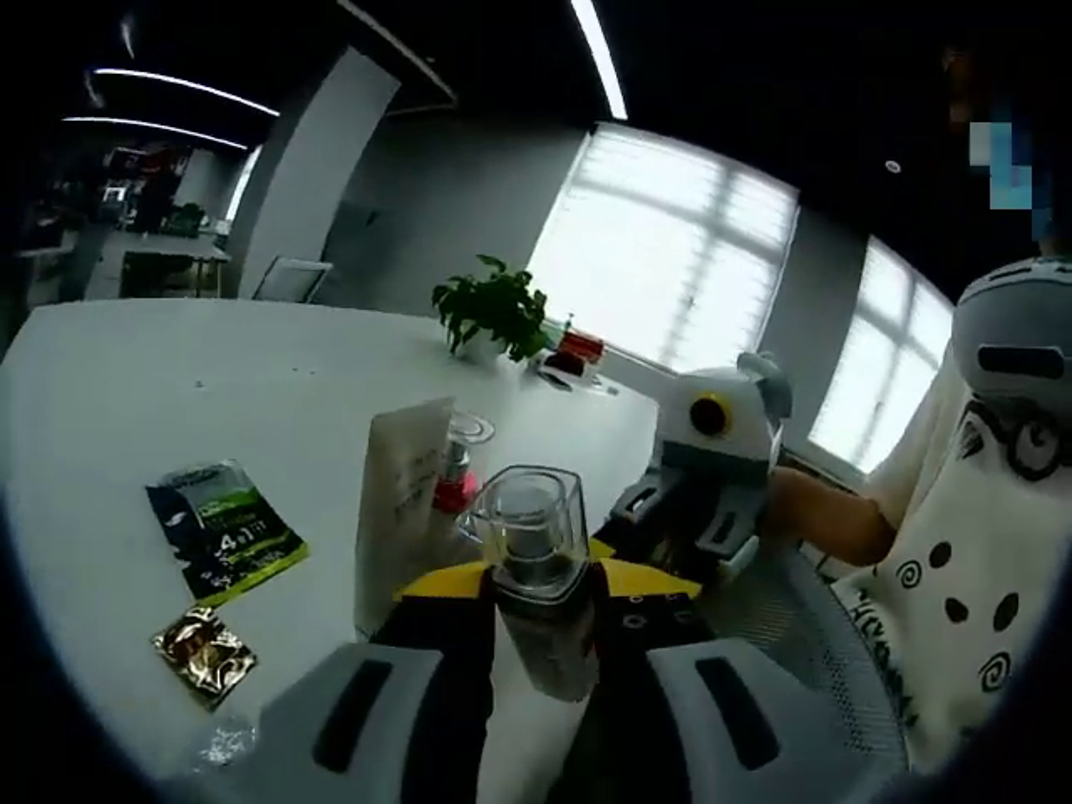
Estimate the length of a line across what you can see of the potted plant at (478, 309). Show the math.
Actual size ≈ 33.7 cm
Endpoints: (438, 309), (543, 309)
Size in pixels = 543 - 438 = 105 px
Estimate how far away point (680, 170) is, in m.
2.165
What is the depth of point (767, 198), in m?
1.987
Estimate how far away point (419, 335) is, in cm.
117.5
